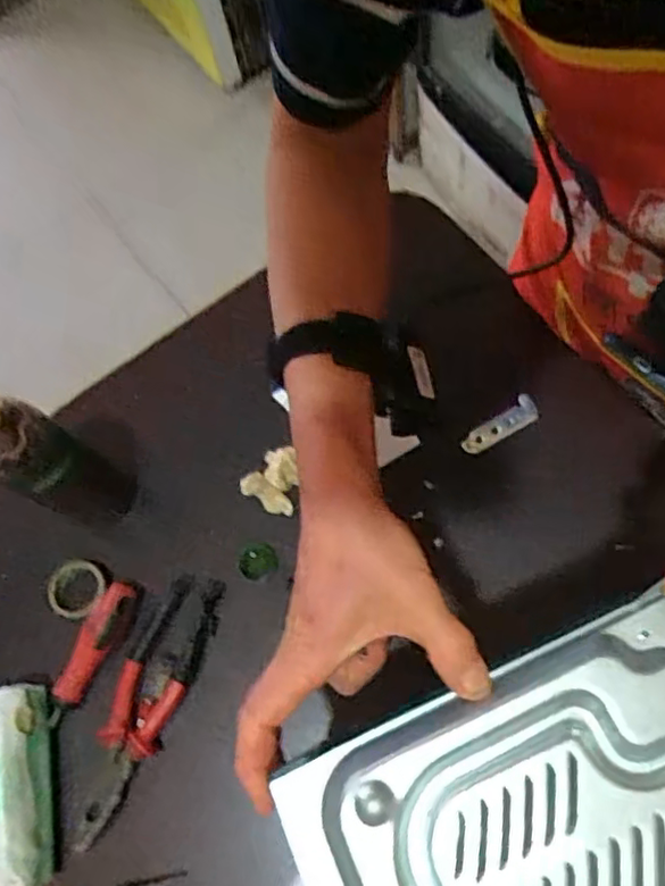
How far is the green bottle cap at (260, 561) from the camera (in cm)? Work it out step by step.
Opposite edges: (238, 561), (278, 561)
Actual size across the view ≈ 3.5 cm
Size in pixels = 278 - 238 = 40 px
Focal length ≈ 690 px
Distance from the camera = focal length × actual size / size in pixels = 690 × 3.5 / 40 = 60.4 cm
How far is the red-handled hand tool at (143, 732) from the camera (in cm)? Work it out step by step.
Opposite edges: (208, 579), (69, 852)
Actual size across the view ≈ 24.9 cm
Size in pixels = √((208 - 69)² + (852 - 579)²) = 306 px
Distance from the camera = focal length × actual size / size in pixels = 690 × 24.9 / 306 = 56.1 cm
